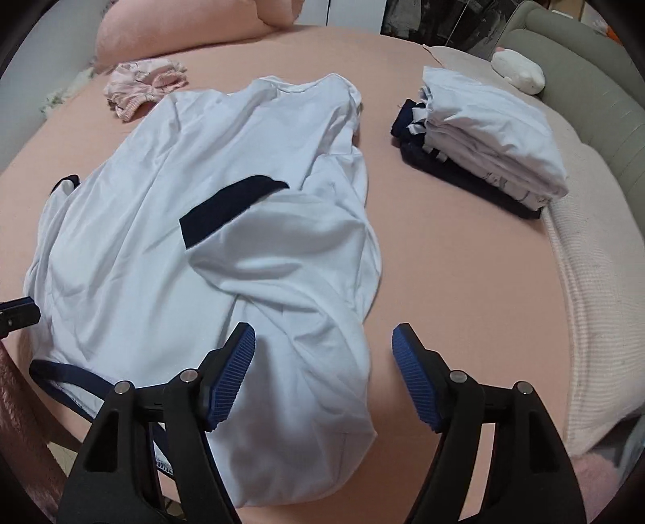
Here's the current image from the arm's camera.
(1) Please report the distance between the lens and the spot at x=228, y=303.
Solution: ~15.9 cm
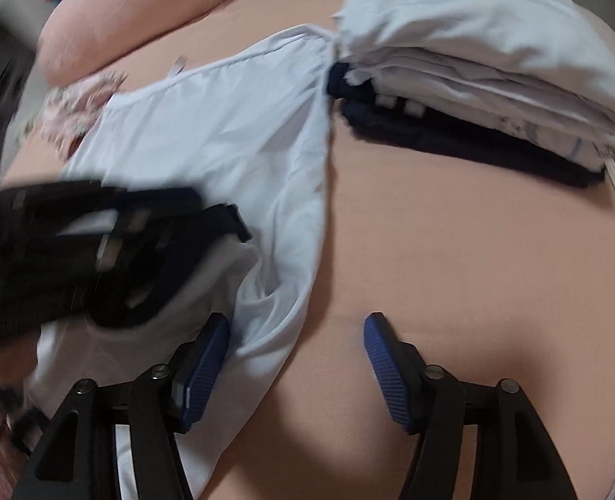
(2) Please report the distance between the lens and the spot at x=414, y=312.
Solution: ~10.7 cm
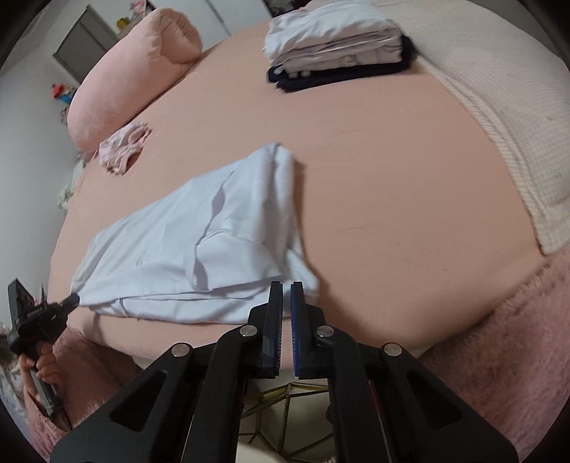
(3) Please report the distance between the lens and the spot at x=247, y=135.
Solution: ~27.6 cm
